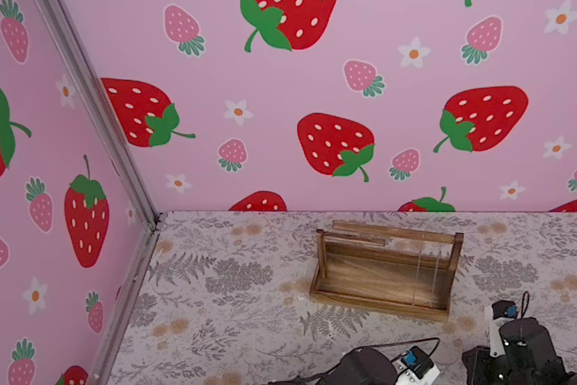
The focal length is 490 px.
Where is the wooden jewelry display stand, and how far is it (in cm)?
(361, 264), 113.4 cm
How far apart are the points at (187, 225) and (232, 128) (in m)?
0.292
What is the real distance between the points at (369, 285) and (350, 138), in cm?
33.9
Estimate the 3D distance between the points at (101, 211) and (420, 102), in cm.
73.2
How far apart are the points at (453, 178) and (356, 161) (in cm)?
24.4
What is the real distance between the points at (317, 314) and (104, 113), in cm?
60.9
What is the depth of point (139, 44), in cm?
93.0
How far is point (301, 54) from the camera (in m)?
0.953
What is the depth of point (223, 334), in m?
1.024
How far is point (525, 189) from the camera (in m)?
1.234
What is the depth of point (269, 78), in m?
0.990
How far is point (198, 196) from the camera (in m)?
1.235
